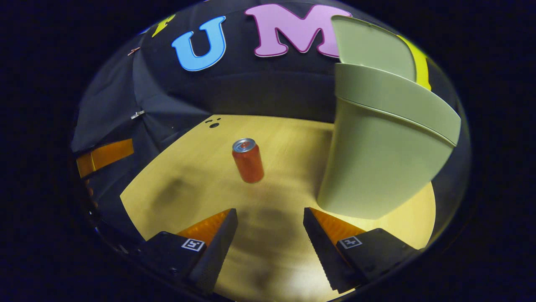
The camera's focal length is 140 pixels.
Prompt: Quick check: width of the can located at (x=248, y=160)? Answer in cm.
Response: 5.8 centimetres

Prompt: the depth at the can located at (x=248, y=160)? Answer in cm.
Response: 28.6 centimetres

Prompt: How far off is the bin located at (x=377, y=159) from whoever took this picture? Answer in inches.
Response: 4.6 inches

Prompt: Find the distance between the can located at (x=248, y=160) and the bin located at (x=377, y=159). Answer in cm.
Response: 23.7 centimetres

